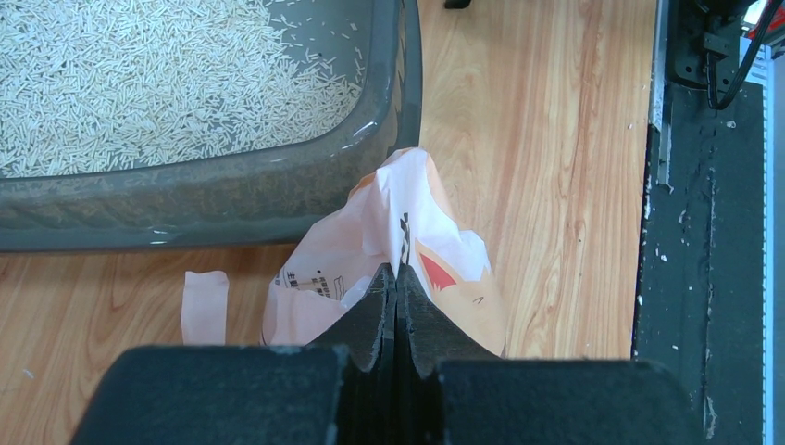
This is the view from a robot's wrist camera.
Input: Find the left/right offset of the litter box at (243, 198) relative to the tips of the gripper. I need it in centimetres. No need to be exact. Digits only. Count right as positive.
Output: -7
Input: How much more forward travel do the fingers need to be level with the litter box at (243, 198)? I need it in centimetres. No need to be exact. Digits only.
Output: 5
